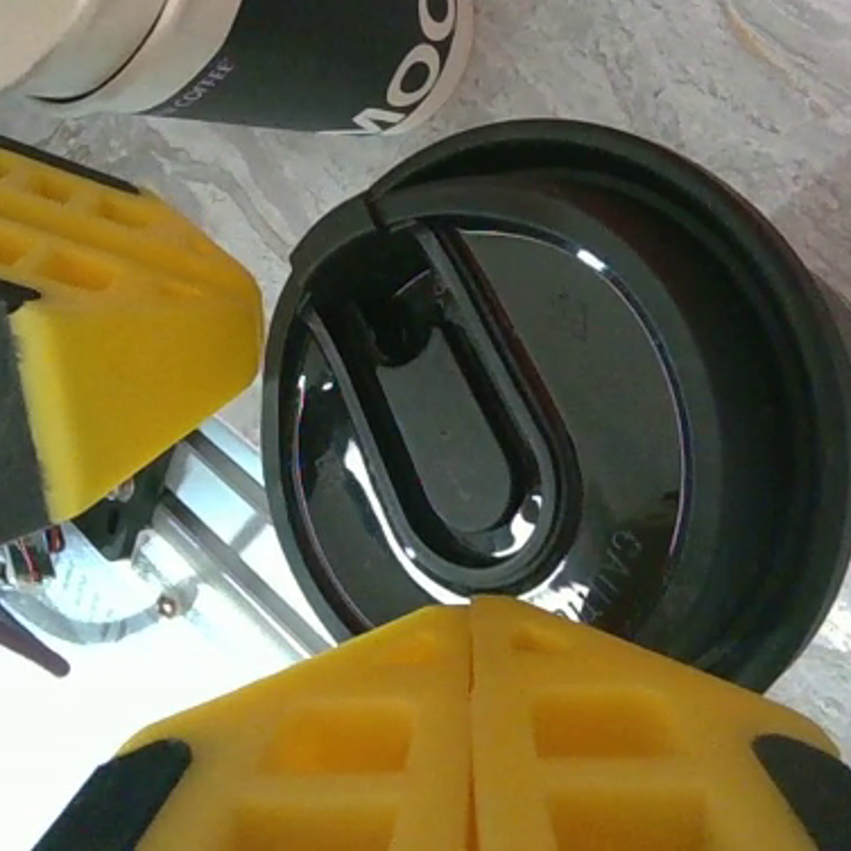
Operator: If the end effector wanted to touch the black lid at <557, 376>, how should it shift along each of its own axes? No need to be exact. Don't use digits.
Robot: right: one centimetre; up: two centimetres; forward: three centimetres
